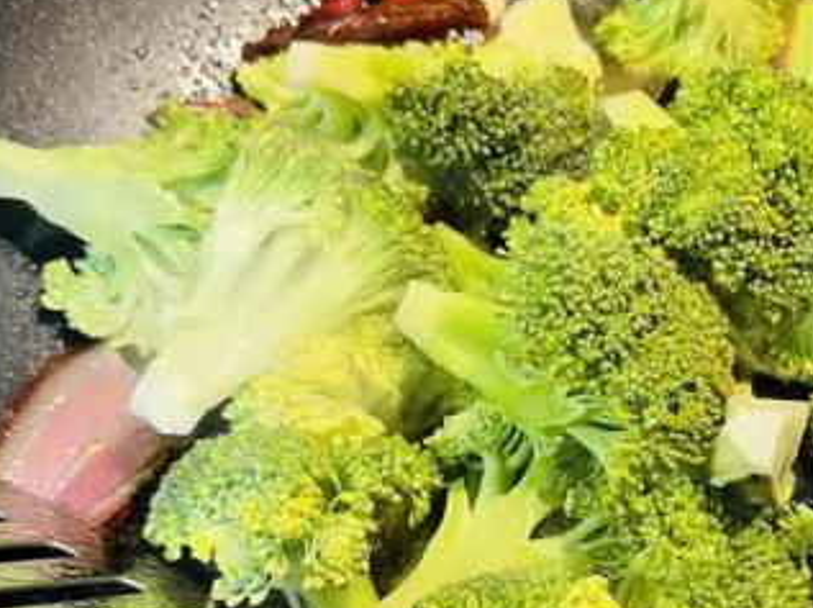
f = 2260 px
Prompt: Planning a pinch grasp on the green broccoli at [303, 493]: how wide is it?
Response: 1.9in.

Prompt: From this vantage point, how far off is the green broccoli at [303, 493]?
Response: 14.2in.

